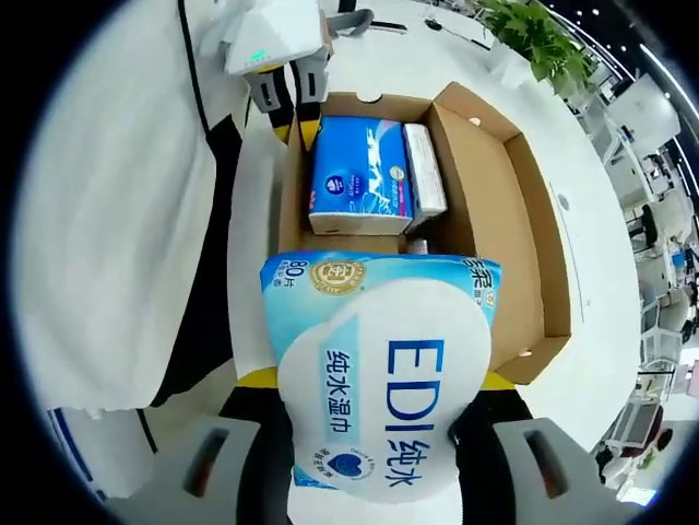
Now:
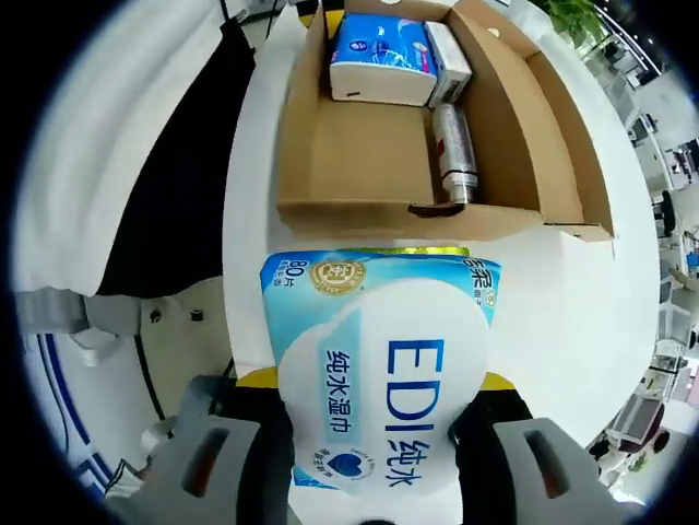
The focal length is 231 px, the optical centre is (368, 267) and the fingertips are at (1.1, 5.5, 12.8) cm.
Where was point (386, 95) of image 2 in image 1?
[363, 230]
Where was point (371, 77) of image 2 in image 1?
[348, 221]
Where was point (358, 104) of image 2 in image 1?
[337, 237]
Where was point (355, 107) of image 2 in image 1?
[335, 242]
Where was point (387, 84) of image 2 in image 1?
[363, 224]
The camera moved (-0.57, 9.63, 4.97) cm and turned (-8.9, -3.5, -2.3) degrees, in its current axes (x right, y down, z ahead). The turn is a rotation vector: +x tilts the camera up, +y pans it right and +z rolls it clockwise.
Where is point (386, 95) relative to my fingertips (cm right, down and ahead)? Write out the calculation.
In image 1: (363, 230)
Lens distortion: too large to triangulate
Depth by eye ≈ 18.5 cm
Right of the camera ≈ 1.7 cm
Down from the camera ≈ -17.3 cm
From the fingertips = (right, down, depth) − fingertips = (1.7, -17.3, 18.5) − (1.1, 5.5, 12.8) = (0.6, -22.8, 5.7) cm
Between the fingers? no
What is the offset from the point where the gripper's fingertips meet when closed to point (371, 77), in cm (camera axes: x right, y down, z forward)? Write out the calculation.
In image 1: (348, 221)
Lens distortion: too large to triangulate
Depth by eye ≈ 15.7 cm
Right of the camera ≈ 0.3 cm
Down from the camera ≈ -17.3 cm
From the fingertips = (right, down, depth) − fingertips = (0.3, -17.3, 15.7) − (1.1, 5.5, 12.8) = (-0.8, -22.8, 2.9) cm
Between the fingers? no
